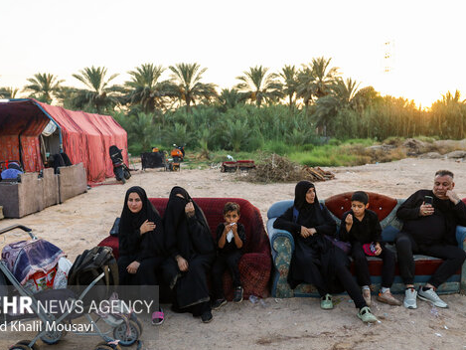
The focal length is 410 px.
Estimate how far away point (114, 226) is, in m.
4.773
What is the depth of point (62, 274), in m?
3.281
